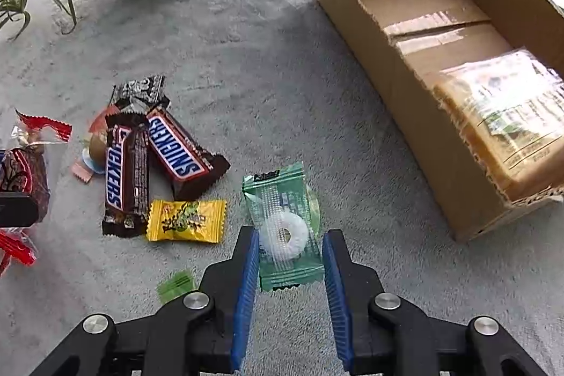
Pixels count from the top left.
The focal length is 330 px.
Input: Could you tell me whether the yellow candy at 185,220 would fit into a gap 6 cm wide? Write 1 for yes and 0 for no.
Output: 1
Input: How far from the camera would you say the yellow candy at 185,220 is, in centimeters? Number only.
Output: 18.6
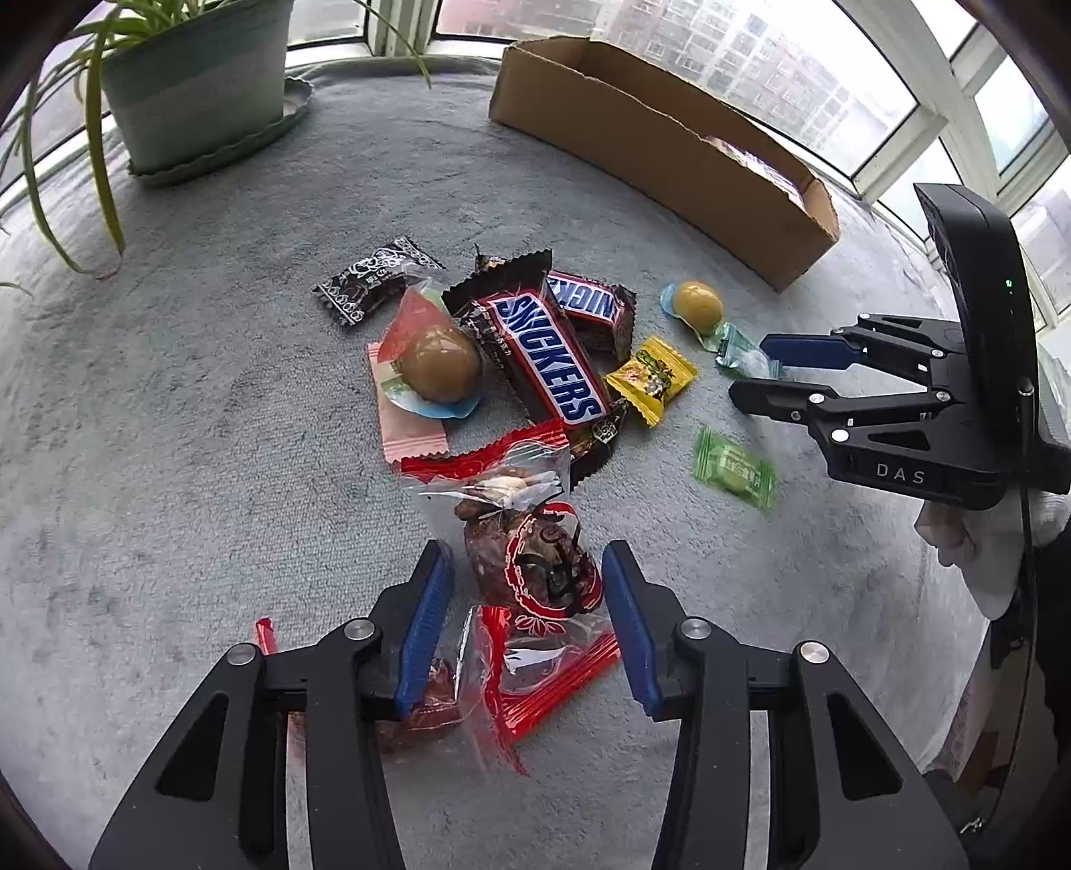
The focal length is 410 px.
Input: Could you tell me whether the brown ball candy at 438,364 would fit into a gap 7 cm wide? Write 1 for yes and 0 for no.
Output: 1
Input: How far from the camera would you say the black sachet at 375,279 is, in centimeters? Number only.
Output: 14.5
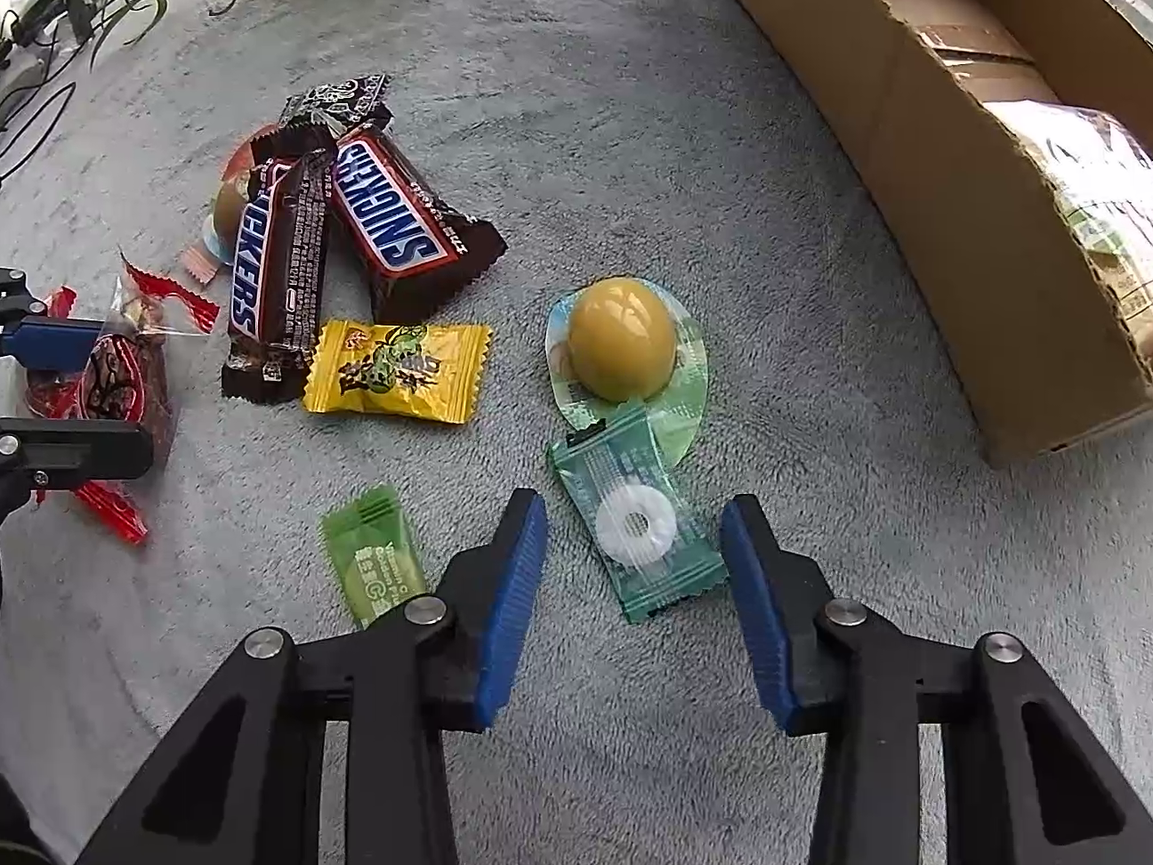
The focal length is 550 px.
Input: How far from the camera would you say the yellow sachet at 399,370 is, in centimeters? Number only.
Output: 12.9
